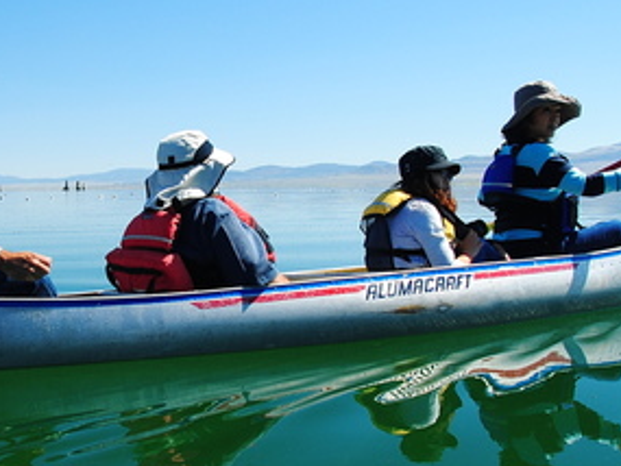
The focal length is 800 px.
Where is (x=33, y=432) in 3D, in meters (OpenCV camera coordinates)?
(-1.47, 1.06, 4.05)

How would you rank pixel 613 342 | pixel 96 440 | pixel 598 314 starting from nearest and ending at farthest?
pixel 96 440 → pixel 613 342 → pixel 598 314

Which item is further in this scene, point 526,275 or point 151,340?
point 526,275

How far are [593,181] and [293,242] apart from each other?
874cm

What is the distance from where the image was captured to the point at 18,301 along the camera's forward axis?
504cm

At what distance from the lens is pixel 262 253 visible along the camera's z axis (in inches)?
233

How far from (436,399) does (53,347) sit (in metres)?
2.53

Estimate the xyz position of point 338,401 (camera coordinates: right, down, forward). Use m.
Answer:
(0.16, 1.02, 4.82)

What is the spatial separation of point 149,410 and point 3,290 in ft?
5.03

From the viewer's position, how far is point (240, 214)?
6147 mm

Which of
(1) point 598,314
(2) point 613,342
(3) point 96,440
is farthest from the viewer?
(1) point 598,314

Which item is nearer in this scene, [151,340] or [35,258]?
[35,258]

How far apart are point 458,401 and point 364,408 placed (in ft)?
1.91

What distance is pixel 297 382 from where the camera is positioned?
17.3ft

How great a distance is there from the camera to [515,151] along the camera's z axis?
25.3 feet

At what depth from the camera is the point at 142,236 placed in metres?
5.70

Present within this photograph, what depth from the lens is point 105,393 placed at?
4886 millimetres

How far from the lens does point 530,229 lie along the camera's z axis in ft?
26.1

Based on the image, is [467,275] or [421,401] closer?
[421,401]

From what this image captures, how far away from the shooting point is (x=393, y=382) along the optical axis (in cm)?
536

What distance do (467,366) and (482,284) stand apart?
1228 mm

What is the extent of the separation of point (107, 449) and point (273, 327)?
2.26 metres

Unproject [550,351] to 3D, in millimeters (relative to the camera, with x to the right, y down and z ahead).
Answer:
(1784, 907, 6322)
